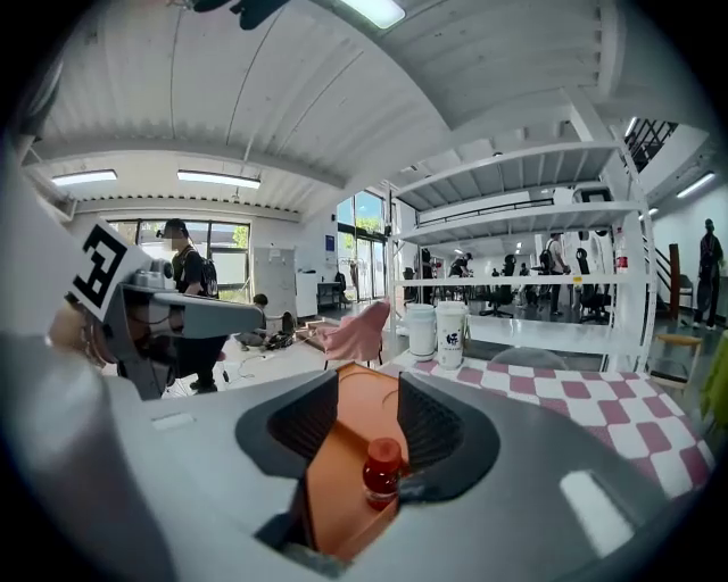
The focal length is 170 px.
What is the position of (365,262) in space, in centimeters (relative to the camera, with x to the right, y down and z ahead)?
(-0.4, -90.2, 584.4)

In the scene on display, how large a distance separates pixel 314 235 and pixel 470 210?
5355mm

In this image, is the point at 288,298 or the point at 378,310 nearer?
the point at 378,310

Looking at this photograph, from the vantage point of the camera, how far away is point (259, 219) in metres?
3.437

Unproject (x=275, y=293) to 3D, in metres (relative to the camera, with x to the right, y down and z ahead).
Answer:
(-1.889, 0.118, 3.367)

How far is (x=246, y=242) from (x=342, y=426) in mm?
4511

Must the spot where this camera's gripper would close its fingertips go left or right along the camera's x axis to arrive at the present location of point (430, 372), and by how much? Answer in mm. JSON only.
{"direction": "right", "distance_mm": 190}

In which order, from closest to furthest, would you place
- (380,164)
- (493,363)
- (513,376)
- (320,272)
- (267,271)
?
(513,376)
(493,363)
(380,164)
(267,271)
(320,272)

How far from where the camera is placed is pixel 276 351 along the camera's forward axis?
7.975 feet

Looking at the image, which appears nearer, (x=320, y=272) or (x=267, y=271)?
(x=267, y=271)

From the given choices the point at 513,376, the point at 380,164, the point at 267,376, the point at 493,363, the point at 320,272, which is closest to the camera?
the point at 513,376

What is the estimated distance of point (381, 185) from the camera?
19.074ft

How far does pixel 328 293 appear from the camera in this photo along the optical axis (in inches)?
180.10

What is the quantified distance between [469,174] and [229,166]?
3.054 metres

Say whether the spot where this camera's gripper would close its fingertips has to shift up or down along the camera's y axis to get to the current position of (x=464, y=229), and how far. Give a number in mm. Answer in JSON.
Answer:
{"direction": "up", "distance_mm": 527}

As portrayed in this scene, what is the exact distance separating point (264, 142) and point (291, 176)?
2.855 ft

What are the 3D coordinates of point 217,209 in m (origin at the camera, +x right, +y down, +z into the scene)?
(-3.065, -1.630, 2.723)

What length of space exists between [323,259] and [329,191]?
1.995 m

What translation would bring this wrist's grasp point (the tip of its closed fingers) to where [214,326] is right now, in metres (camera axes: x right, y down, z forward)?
(-0.139, -0.016, 0.026)

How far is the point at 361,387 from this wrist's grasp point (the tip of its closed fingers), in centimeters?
22.1

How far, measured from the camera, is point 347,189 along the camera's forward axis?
2667 mm

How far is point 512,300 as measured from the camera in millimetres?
2257

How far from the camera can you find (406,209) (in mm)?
7141

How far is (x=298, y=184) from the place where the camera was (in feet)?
8.857

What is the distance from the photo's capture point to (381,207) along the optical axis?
645.2 centimetres

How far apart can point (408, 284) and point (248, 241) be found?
12.696 feet

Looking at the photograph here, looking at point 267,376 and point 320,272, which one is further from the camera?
point 320,272
